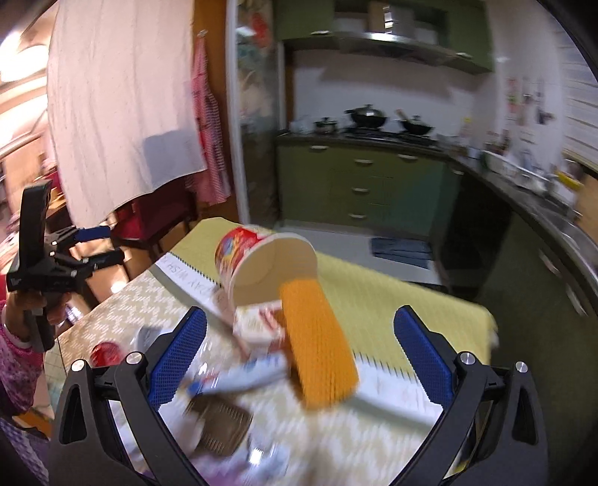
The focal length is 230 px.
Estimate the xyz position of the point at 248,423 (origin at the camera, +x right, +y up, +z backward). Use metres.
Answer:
(-0.051, -0.191, -0.192)

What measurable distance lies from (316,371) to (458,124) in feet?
7.854

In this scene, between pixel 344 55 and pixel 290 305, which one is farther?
pixel 344 55

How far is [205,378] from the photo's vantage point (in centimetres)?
22.6

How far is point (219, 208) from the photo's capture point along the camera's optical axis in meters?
1.416

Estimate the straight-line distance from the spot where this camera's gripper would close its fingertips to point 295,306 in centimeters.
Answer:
10.5

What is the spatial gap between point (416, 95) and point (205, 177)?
74.83 inches

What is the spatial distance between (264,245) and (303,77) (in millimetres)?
2161

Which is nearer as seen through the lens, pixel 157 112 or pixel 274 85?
pixel 157 112

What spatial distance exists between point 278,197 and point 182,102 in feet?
3.619

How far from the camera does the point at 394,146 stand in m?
1.413

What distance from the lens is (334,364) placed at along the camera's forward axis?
0.211 meters

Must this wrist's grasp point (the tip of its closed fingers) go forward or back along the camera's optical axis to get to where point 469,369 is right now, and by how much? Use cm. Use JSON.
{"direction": "back", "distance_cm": 7.7}

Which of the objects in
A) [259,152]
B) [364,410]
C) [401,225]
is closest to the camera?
[364,410]

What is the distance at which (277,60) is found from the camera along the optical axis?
4.526 ft

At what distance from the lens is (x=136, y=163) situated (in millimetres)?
825

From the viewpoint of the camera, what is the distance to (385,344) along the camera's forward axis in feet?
0.889

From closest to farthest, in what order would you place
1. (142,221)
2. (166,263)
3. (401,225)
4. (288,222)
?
(166,263) → (142,221) → (401,225) → (288,222)

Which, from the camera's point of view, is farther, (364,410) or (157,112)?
(157,112)

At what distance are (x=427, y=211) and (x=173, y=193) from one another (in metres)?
1.825

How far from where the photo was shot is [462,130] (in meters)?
1.543

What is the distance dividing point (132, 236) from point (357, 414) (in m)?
1.428

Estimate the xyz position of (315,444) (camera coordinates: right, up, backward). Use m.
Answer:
(0.020, -0.203, -0.171)

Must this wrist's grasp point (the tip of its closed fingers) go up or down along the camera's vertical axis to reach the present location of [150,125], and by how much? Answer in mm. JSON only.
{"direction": "up", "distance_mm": 621}

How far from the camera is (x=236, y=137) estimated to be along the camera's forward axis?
1.080 m

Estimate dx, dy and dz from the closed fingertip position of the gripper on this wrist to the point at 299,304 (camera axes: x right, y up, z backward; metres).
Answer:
(0.003, -0.023, -0.102)

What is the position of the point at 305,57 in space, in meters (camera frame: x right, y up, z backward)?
(0.086, 1.757, -1.611)
